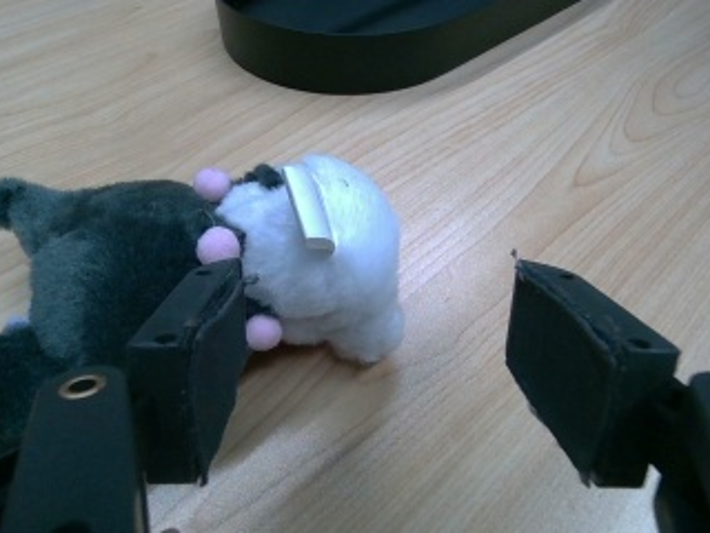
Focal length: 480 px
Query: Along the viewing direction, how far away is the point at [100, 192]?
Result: ~0.131m
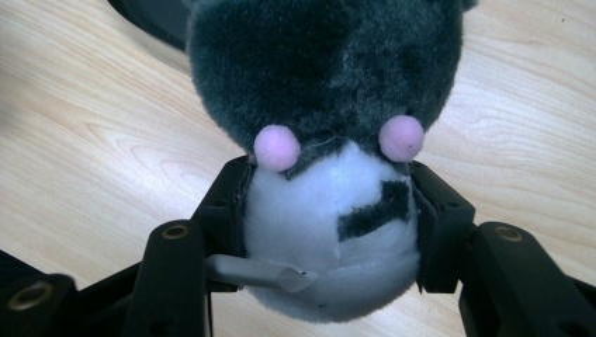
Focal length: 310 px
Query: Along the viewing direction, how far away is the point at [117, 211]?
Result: ~0.269m
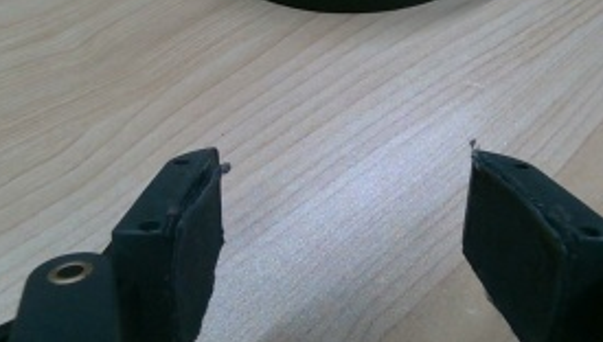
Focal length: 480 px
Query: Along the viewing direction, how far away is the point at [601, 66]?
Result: ~0.176m
